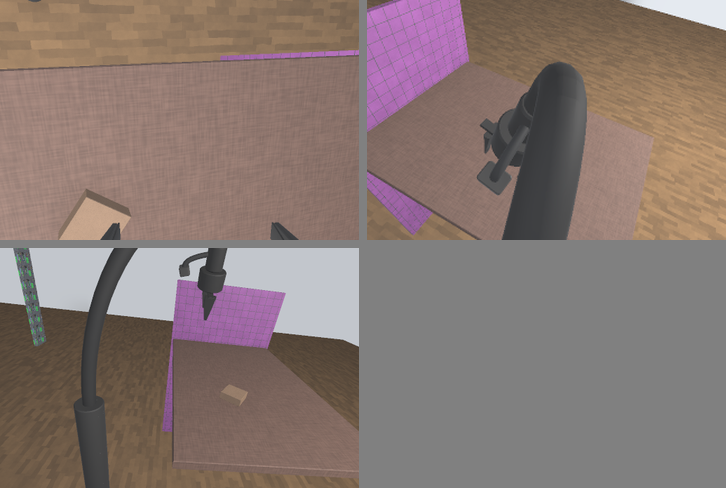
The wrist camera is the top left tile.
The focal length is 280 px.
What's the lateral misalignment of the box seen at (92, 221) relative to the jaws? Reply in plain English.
For the box seen at (92, 221): 0.134 metres to the left.
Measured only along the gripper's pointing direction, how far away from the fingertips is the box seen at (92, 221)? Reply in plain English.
0.244 metres or so.
